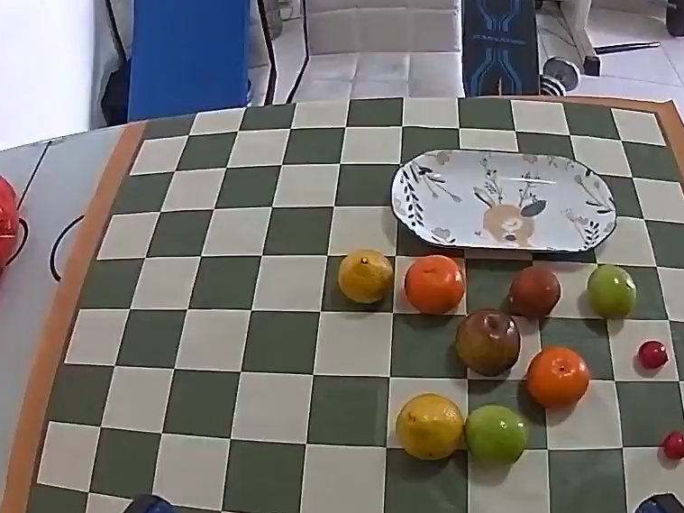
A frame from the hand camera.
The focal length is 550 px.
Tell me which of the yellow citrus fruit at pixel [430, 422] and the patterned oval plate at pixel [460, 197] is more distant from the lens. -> the patterned oval plate
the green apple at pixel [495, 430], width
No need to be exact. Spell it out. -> six centimetres
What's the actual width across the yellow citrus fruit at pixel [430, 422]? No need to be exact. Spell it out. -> six centimetres
